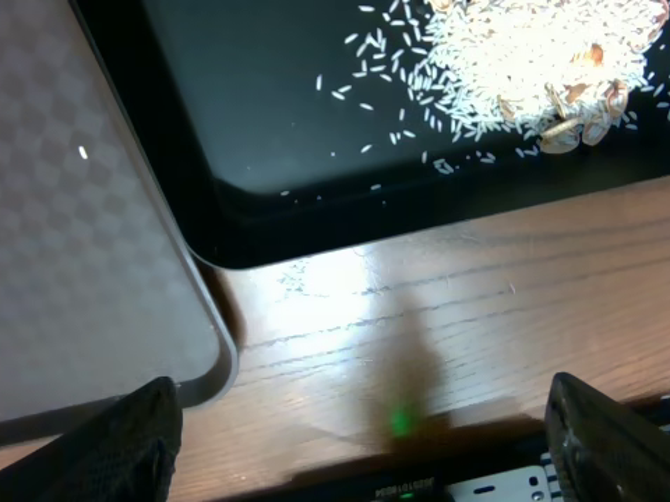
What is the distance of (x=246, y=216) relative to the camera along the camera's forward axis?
0.257 metres

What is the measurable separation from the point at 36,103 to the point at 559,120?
0.264m

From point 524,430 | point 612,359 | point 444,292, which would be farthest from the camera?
point 524,430

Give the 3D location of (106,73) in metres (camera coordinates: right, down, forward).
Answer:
(-0.097, -0.076, 0.196)

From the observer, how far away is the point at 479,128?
23.0 centimetres

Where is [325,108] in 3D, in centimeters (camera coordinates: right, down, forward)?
(-0.4, -7.2, 22.9)

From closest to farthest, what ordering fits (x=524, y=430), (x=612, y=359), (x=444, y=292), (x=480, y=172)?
(x=480, y=172)
(x=444, y=292)
(x=612, y=359)
(x=524, y=430)

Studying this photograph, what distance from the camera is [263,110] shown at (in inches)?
9.06

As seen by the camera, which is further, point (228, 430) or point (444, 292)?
point (228, 430)

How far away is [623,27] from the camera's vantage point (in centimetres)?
20.0

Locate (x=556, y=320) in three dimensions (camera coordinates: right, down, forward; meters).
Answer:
(0.145, 0.045, 0.289)

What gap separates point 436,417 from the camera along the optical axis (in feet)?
1.088

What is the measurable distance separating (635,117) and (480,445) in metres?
0.254

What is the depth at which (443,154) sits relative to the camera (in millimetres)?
237

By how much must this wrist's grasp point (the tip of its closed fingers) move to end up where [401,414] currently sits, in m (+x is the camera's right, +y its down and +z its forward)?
(0.045, 0.086, 0.236)

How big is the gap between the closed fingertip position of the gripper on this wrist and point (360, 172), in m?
0.167

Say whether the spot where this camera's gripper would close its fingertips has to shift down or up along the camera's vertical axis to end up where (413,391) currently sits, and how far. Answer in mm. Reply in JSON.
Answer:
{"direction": "down", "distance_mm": 65}

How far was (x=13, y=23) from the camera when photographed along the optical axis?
216 mm

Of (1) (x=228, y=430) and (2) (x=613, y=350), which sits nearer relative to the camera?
(2) (x=613, y=350)

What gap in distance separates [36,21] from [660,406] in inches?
17.73

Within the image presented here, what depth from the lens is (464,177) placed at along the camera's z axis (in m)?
0.240

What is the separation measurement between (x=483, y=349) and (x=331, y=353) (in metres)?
0.103

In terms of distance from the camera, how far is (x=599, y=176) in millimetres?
215

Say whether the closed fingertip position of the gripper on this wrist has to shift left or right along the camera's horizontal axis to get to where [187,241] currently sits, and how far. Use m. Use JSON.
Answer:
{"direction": "left", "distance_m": 0.074}

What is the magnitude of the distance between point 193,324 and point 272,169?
11.8 centimetres

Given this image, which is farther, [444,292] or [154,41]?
[444,292]

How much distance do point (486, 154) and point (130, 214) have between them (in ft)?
0.652
